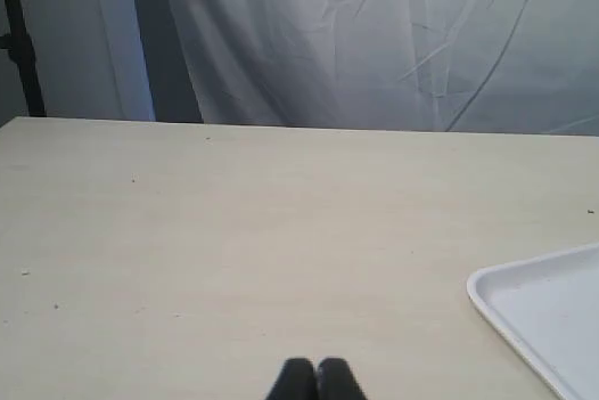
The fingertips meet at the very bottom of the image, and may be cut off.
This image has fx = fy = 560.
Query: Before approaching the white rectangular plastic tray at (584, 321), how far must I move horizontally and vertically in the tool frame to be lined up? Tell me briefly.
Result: The gripper should go 18.3cm to the right and 10.9cm down.
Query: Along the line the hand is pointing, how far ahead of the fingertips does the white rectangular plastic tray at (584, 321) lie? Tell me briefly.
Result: About 24.0cm, forward only.
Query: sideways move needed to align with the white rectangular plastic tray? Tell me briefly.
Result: From here, 18.3cm to the right.
